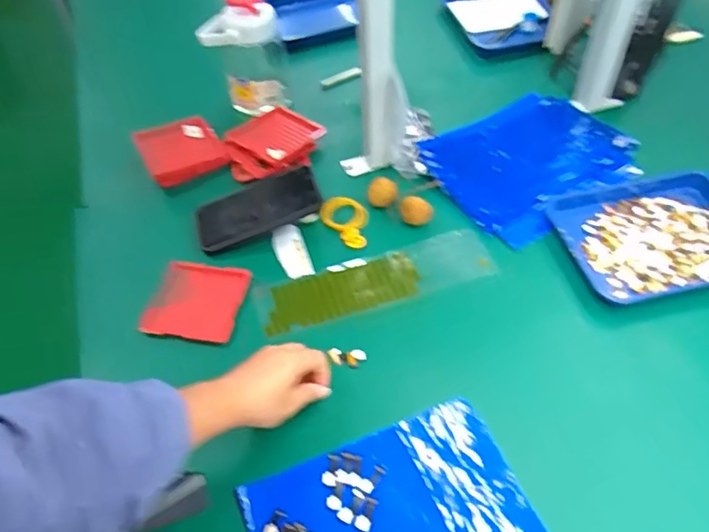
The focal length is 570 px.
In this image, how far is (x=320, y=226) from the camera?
0.705 m

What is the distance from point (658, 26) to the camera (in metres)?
0.773

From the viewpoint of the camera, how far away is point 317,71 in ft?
3.223

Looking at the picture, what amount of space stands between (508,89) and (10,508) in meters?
0.830

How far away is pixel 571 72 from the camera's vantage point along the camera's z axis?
2.849 feet

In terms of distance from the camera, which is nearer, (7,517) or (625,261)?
(7,517)

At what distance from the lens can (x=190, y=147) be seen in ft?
2.540

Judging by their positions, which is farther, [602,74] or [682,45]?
[682,45]

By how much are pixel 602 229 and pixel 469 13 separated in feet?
1.803

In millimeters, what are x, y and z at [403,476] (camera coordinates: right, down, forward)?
(43, 188, 516)

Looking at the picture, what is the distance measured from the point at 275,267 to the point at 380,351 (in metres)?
0.162

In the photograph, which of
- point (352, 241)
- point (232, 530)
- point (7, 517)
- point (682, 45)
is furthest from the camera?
point (682, 45)

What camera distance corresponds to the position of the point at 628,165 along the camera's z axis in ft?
2.495

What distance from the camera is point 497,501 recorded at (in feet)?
1.646

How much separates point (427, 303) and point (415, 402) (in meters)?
0.108

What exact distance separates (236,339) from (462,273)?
0.270 metres

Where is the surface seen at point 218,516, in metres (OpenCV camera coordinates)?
(-0.117, 0.215, 0.491)

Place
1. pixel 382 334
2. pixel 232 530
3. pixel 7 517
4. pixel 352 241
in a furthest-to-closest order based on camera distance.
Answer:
1. pixel 352 241
2. pixel 382 334
3. pixel 232 530
4. pixel 7 517

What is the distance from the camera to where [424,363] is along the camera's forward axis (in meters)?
0.631

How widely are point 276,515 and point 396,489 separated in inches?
4.20

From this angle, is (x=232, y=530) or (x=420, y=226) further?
(x=420, y=226)

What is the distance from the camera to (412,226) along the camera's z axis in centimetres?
70.3

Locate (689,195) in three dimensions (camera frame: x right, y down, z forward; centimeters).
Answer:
(40.5, -8.5, 70.7)
